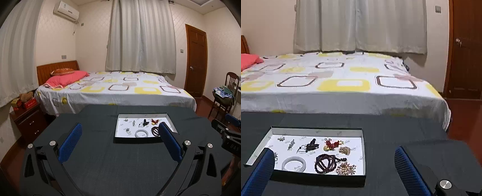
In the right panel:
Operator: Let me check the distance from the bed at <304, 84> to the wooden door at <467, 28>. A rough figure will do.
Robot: roughly 2.3 m
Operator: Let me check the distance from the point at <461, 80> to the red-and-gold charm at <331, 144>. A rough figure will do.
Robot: roughly 2.4 m
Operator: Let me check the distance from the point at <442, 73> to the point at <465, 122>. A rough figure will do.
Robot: roughly 0.8 m
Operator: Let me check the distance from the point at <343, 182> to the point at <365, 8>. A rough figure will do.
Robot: roughly 1.9 m
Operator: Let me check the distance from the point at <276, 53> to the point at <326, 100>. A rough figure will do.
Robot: roughly 1.8 m
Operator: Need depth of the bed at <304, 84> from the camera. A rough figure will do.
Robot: roughly 0.9 m
